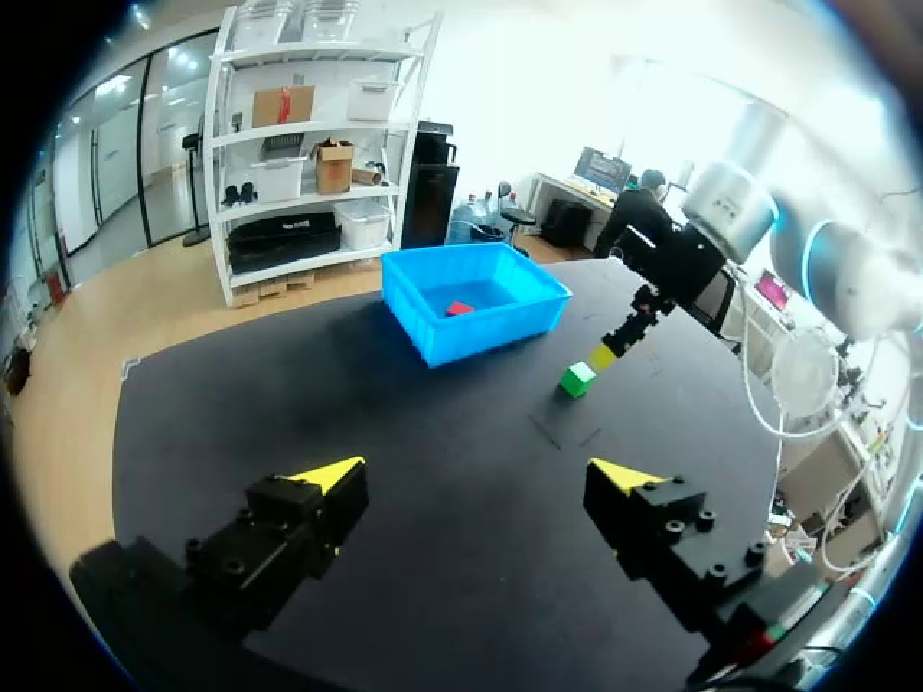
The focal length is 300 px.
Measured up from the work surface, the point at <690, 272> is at twenty centimetres.
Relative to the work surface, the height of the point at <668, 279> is eighteen centimetres.
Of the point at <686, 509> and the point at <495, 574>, the point at <495, 574> is lower.
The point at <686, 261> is twenty centimetres above the work surface.
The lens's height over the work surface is twenty-five centimetres.
